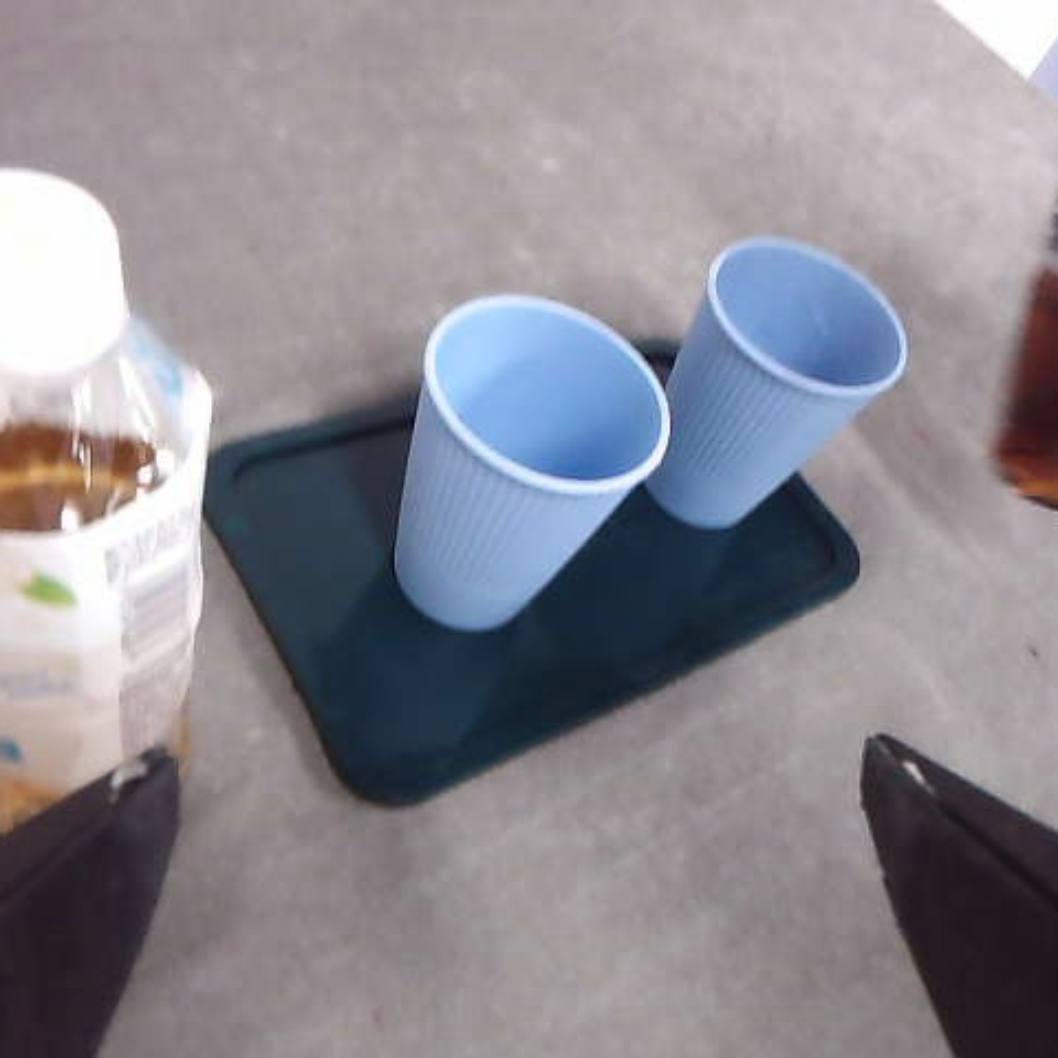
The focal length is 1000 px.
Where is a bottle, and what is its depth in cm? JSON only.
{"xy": [25, 430], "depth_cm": 17.4}
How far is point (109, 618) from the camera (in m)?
0.203
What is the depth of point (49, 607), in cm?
19.2
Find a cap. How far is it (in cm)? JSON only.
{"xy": [14, 247], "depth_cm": 15.8}
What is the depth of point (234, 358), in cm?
43.5
